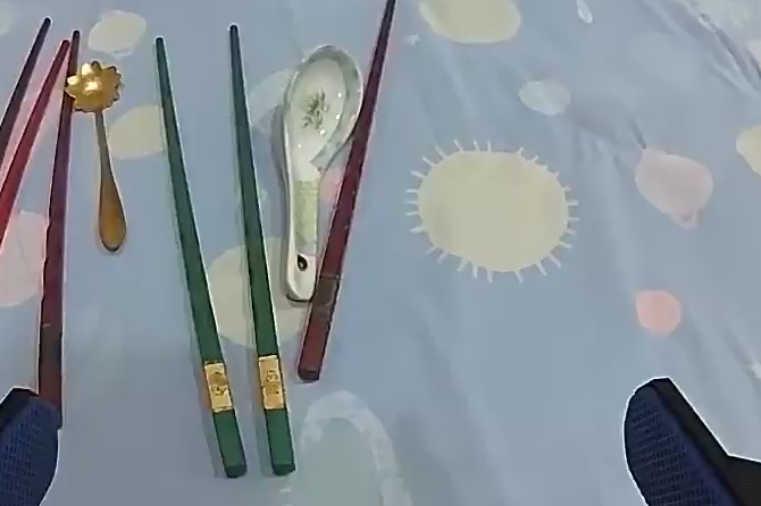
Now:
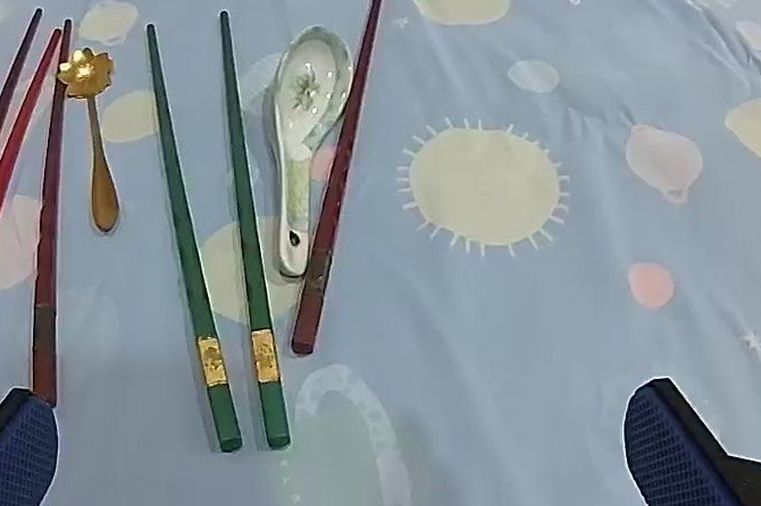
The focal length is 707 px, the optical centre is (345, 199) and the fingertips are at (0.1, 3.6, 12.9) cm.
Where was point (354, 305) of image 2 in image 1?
[360, 331]
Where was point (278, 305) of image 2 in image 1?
[285, 330]
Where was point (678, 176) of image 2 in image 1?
[688, 201]
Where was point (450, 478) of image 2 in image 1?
out of view
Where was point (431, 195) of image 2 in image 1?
[439, 219]
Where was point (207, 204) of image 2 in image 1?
[214, 224]
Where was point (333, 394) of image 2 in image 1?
[338, 421]
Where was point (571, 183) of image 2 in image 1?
[580, 207]
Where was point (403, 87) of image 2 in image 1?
[413, 107]
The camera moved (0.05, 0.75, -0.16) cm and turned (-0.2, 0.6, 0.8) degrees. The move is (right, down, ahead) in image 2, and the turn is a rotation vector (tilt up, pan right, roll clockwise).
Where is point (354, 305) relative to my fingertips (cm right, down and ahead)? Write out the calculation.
Match in image 1: (360, 331)
Lens distortion: small
Corrected for the turn = (360, 331) rotated by (0.2, -0.6, -0.8) degrees = (354, 328)
Parallax in y = 328 - 305 = 23 px
Pixels from centre = 328 - 199 = 129 px
Depth = (focal length * move down - pixels from centre * move ahead) / parallax = (707 * 0.75 - 129 * (-0.16)) / 23 = (530.25 - (-20.64)) / 23 = 550.89 / 23 = 24.0 cm
Right of the camera = (x - centre x) * depth / focal length = (354 - 345) * 24.0 / 707 = 0.3 cm
Down from the camera = (y - centre y) * depth / focal length = (305 - 199) * 24.0 / 707 = 3.6 cm
Offset = (right, down, depth) - fingertips = (0.3, 3.6, 24.0) - (0.1, 3.6, 12.9) = (0.2, 0.0, 11.1) cm
Would closing now pinch that exact spot? no
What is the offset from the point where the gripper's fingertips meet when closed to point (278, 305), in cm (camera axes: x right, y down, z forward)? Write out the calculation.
Match in image 1: (285, 330)
Lens distortion: small
Corrected for the turn = (285, 330) rotated by (0.2, -0.6, -0.8) degrees = (279, 328)
Parallax in y = 328 - 305 = 23 px
Pixels from centre = 328 - 199 = 129 px
Depth = (focal length * move down - pixels from centre * move ahead) / parallax = (707 * 0.75 - 129 * (-0.16)) / 23 = (530.25 - (-20.64)) / 23 = 550.89 / 23 = 24.0 cm
Right of the camera = (x - centre x) * depth / focal length = (278 - 345) * 24.0 / 707 = -2.3 cm
Down from the camera = (y - centre y) * depth / focal length = (305 - 199) * 24.0 / 707 = 3.6 cm
Offset = (right, down, depth) - fingertips = (-2.3, 3.6, 24.0) - (0.1, 3.6, 12.9) = (-2.4, 0.0, 11.1) cm
Would closing now pinch that exact spot? no
